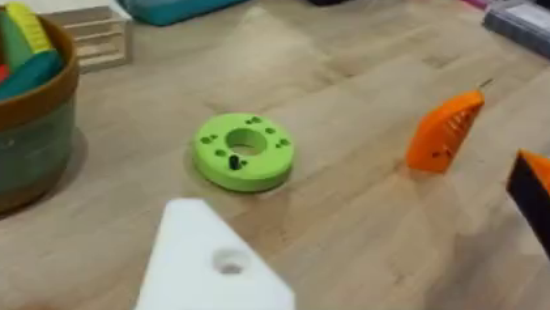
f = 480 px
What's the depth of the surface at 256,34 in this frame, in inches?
24.4 inches.

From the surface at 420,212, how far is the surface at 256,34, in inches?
13.0 inches.

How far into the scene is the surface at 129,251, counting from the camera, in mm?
332 millimetres.

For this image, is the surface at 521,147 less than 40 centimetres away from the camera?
Nope.

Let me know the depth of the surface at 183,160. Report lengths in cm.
41.3 centimetres.

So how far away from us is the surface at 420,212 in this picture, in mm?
415 millimetres.

